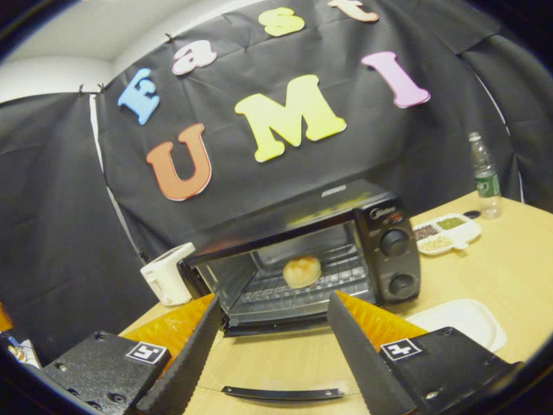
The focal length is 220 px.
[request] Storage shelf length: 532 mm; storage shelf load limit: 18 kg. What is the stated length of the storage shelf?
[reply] 532 mm
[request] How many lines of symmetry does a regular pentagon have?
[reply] A regular pentagon has five lines of symmetry.
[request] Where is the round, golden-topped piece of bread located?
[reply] Inside the toaster oven
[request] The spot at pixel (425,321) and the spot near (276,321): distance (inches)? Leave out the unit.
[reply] 9.2
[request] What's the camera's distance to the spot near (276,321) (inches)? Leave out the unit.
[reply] 12.1
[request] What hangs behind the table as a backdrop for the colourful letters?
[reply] Black fabric or sheeting
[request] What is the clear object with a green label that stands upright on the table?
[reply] A plastic bottle
